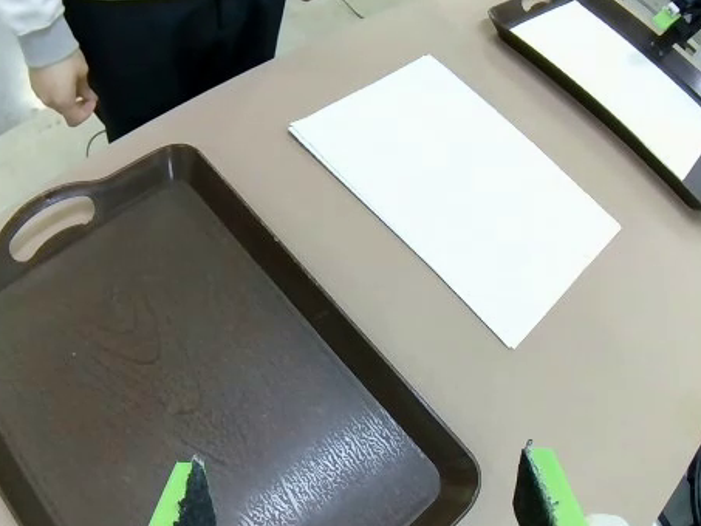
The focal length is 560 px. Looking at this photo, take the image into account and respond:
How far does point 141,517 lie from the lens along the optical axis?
34.6 cm

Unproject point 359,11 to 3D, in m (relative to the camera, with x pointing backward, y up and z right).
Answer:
(-2.061, 0.995, 0.038)

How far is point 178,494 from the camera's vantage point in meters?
0.114

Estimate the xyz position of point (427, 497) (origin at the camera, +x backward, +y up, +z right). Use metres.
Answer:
(-0.389, -0.174, 0.058)

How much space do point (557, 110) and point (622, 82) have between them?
6.01 inches

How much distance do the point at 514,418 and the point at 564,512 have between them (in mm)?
353

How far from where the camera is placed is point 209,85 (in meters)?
0.801

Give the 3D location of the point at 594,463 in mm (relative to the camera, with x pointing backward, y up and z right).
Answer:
(-427, -170, 211)

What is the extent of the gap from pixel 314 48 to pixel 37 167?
127.7 centimetres

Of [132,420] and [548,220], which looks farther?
[548,220]

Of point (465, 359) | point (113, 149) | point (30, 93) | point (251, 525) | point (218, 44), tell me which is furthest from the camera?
point (30, 93)

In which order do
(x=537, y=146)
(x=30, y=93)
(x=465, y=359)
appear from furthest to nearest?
(x=30, y=93)
(x=537, y=146)
(x=465, y=359)

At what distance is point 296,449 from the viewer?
390 mm

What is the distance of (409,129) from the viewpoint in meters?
0.565

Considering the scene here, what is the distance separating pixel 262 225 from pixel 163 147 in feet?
0.391

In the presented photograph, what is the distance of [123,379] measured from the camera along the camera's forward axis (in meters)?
0.391

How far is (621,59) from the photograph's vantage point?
714 millimetres

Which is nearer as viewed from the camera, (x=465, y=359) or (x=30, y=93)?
(x=465, y=359)

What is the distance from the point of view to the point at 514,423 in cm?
43.3

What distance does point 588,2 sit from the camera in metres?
0.773

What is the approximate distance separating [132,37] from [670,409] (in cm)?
75.4

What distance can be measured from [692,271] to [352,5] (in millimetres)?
1885

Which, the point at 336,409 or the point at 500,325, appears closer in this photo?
the point at 336,409
